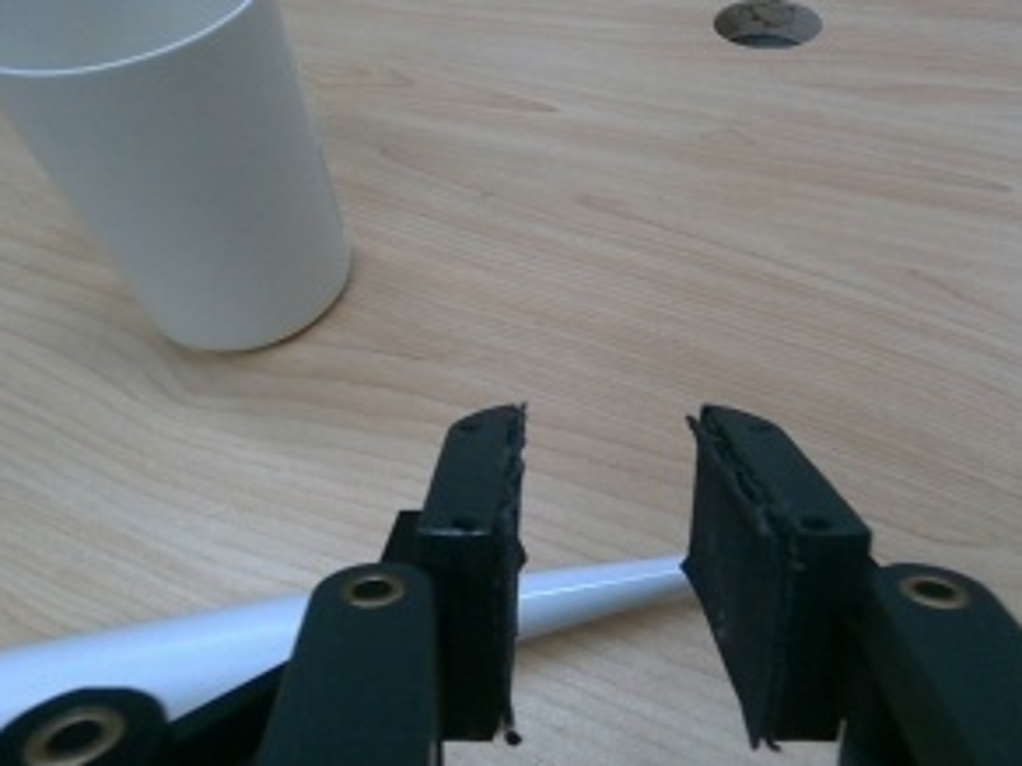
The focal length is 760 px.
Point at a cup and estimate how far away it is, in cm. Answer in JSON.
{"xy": [145, 92], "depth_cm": 17.0}
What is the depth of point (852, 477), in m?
0.198
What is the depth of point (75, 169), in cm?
18.4
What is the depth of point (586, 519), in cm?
19.7
